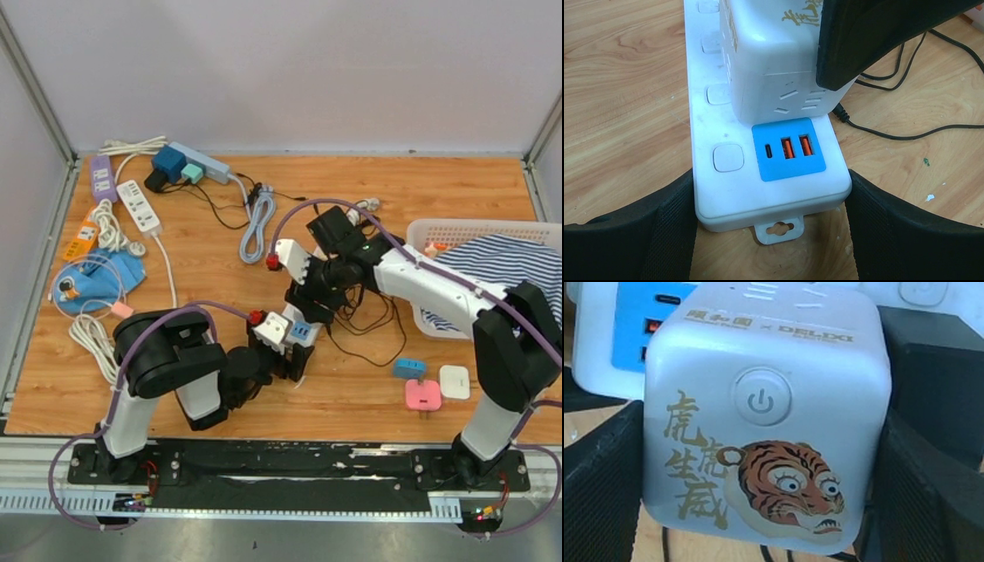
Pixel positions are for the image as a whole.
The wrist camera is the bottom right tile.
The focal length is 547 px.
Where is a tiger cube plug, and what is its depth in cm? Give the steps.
Location: (756, 361)
Endpoints: (646, 390), (880, 429)
Apparent size = √((880 - 646)² + (429 - 390)²) = 237 px
Actual size ≈ 5.5 cm
Distance = focal length · actual size / apparent size = 547 · 5.5 / 237 = 12.7 cm
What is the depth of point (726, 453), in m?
0.129
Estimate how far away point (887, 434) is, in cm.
12.3
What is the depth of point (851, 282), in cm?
18.2
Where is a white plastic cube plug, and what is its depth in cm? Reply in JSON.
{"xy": [763, 410], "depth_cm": 12.5}
